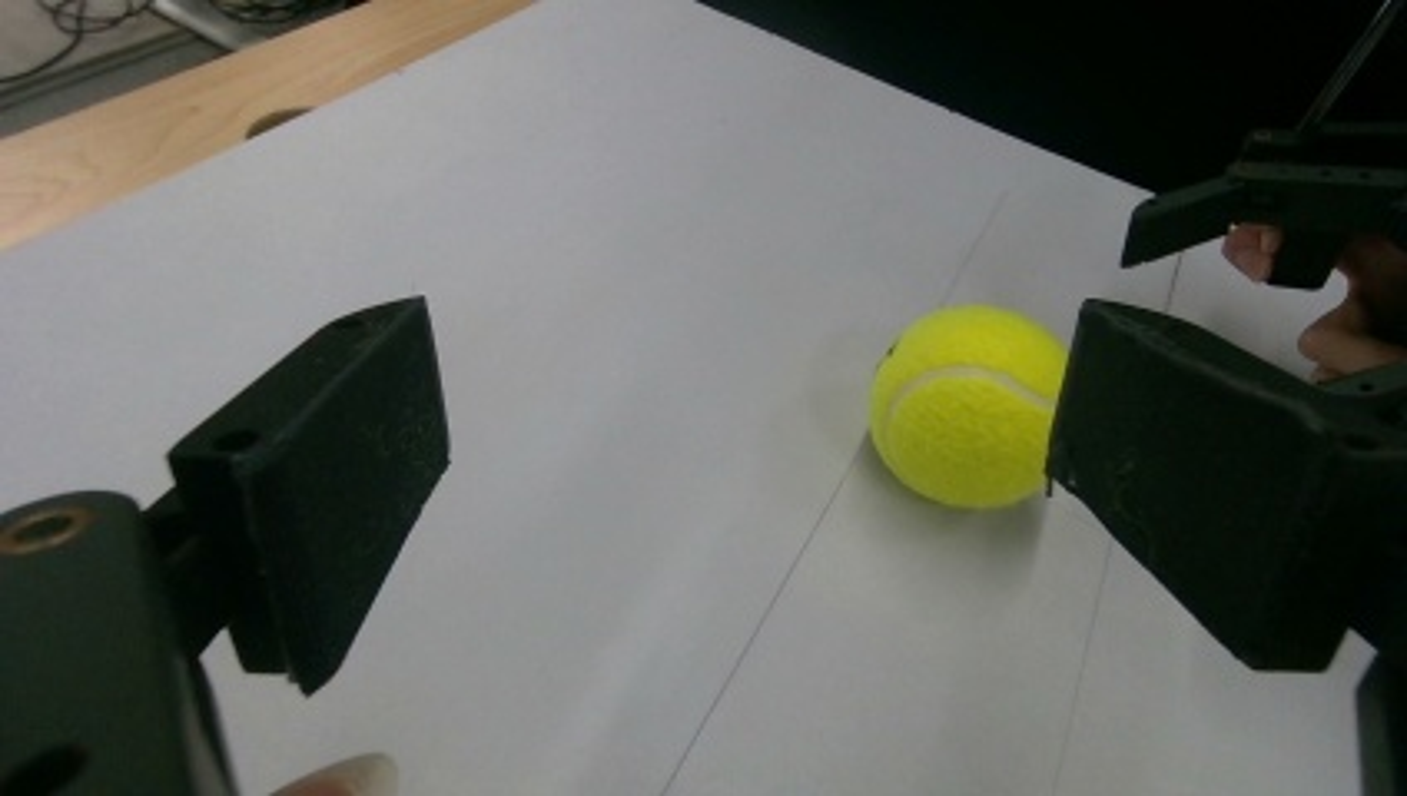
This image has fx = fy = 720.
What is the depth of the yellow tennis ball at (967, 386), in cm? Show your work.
Real span ≈ 6.3 cm
Edge pixels: (946, 500), (982, 305)
Apparent span = √((982 - 946)² + (500 - 305)²) = 198 px
Depth = focal length × real span / apparent span = 720 × 6.3 / 198 = 22.9 cm
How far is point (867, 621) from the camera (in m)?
0.223
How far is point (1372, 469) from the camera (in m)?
0.052
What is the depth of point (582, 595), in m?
0.214
